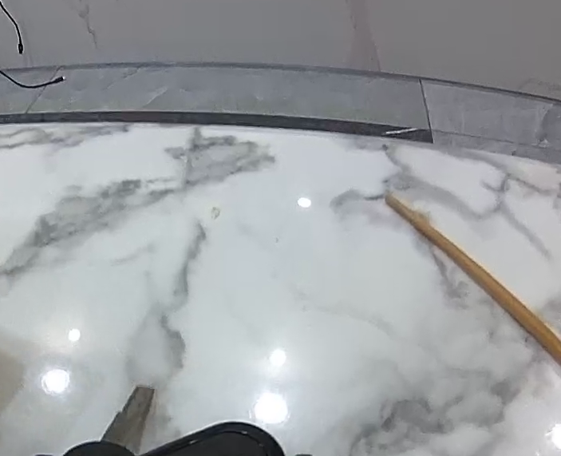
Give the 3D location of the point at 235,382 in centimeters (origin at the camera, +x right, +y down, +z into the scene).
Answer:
(-1.7, 5.8, 22.0)

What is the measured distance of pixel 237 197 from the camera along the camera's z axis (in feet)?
0.98

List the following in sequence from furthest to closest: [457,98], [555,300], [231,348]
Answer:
1. [457,98]
2. [555,300]
3. [231,348]

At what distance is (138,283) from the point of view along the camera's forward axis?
0.26 metres

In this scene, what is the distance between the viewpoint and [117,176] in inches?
12.25

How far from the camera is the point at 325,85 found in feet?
3.88

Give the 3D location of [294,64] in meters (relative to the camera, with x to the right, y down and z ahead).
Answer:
(0.038, -0.343, 1.227)

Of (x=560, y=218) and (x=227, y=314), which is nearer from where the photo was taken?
(x=227, y=314)

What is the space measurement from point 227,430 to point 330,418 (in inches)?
2.99

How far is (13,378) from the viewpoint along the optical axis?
0.22 meters

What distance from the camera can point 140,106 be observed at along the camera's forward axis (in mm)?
1130

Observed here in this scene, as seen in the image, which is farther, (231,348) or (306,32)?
(306,32)

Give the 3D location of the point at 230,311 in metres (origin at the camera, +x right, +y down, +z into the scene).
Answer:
(-0.021, 0.034, 0.245)

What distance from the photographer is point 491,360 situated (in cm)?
23.0

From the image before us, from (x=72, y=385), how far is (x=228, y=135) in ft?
0.57

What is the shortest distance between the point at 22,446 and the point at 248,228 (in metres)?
0.14

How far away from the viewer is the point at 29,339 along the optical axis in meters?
0.23

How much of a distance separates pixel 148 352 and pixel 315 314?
0.229 feet

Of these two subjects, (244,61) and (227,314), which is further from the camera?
(244,61)

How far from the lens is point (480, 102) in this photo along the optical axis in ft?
3.81

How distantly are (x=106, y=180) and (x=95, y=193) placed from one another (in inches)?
0.45

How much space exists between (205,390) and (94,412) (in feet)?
0.14

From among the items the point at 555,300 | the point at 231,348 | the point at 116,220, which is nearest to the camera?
the point at 231,348
